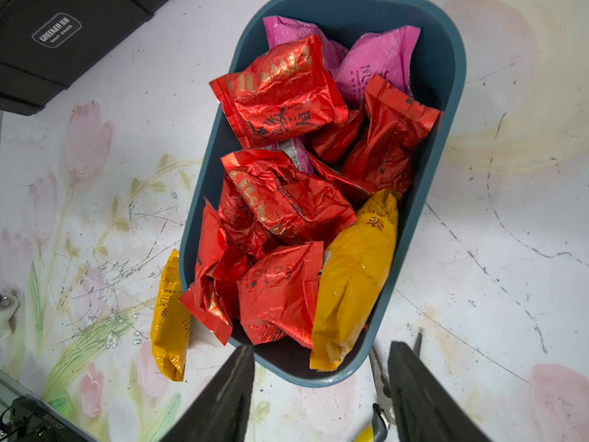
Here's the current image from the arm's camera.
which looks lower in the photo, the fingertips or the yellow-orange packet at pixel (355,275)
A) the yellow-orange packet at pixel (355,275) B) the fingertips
B
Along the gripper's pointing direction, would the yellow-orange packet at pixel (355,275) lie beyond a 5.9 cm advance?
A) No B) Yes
A
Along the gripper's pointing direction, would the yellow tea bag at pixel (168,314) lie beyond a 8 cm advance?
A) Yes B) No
A
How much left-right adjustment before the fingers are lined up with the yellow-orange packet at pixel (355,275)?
1.8 cm to the right.
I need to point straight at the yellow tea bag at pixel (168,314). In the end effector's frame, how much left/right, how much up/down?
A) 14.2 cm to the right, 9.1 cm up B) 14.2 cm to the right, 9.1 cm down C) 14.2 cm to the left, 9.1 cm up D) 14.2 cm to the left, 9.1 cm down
D
